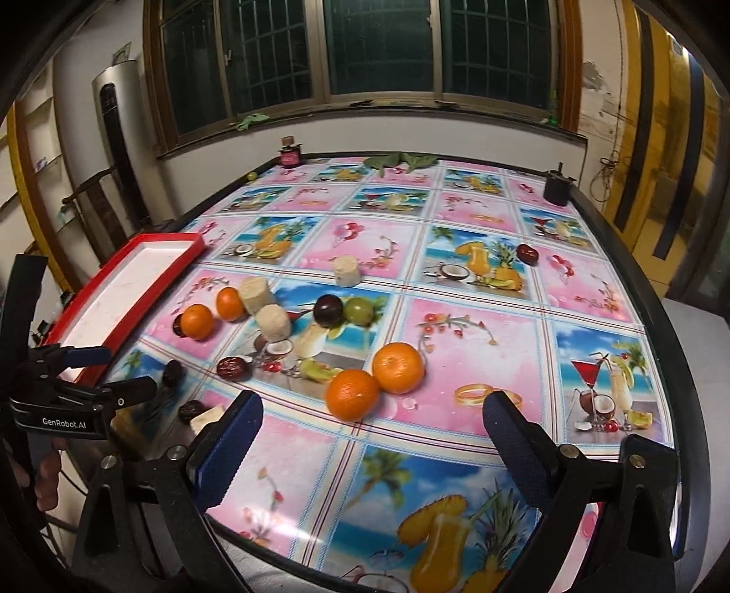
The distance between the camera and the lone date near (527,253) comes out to 300mm.
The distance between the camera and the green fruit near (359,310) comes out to 244mm.
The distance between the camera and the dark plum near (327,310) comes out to 244mm.
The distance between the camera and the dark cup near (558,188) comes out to 431mm.
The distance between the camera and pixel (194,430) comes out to 171mm.
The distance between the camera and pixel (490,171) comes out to 564mm.
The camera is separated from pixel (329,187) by 527mm.
